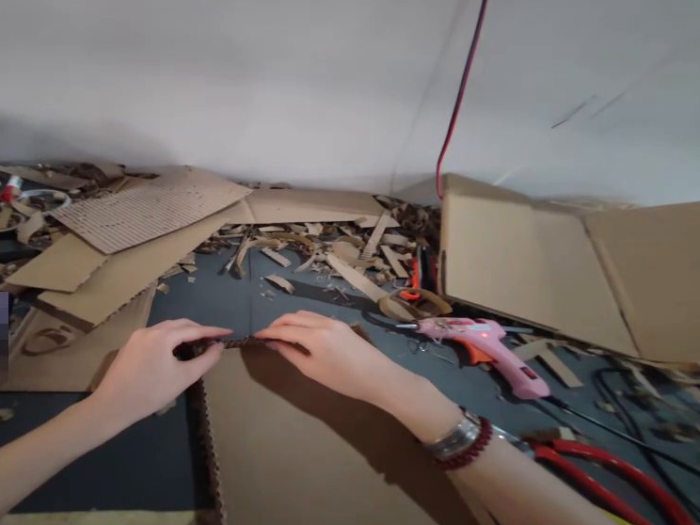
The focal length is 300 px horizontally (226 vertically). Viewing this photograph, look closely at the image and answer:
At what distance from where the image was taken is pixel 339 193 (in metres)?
0.598

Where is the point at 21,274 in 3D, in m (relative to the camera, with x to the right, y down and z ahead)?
(-0.325, 0.017, 0.213)

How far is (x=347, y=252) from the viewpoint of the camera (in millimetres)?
457

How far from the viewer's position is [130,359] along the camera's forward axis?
187mm

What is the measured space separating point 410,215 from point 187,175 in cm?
40.9

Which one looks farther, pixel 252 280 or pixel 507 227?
pixel 507 227

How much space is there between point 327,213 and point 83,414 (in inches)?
18.07

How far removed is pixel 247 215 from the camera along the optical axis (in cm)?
43.3

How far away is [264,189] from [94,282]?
13.90 inches

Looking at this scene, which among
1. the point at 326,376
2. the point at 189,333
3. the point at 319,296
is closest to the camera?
the point at 189,333

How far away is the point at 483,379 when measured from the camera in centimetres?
38.1

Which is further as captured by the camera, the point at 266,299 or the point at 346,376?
the point at 266,299

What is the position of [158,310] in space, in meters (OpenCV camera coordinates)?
(-0.204, 0.070, 0.279)

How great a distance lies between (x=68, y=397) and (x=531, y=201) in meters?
0.775

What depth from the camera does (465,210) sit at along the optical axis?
1.815ft

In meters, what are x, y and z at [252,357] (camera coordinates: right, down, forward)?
(-0.091, 0.122, 0.274)

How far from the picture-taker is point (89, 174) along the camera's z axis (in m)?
0.384

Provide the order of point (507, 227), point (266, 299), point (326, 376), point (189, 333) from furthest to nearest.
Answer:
point (507, 227) → point (266, 299) → point (326, 376) → point (189, 333)

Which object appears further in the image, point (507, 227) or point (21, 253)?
point (507, 227)

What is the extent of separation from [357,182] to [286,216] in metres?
0.200

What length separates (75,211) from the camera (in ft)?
1.023

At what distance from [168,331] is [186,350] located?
0.056 metres

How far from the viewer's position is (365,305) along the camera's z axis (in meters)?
0.405
